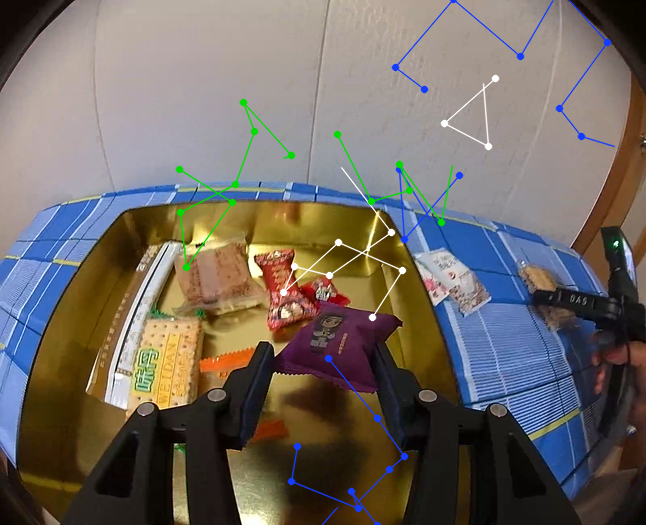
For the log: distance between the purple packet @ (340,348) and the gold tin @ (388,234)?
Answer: about 13.6 centimetres
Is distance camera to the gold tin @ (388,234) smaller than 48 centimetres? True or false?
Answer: true
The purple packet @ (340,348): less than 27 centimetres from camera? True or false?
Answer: true
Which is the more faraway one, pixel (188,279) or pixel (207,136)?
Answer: pixel (207,136)
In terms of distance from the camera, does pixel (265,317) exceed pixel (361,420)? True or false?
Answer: true
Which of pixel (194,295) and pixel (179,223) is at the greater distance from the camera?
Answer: pixel (179,223)
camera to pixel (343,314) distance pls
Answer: about 12.7 centimetres
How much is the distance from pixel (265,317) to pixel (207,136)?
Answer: about 30.2 centimetres
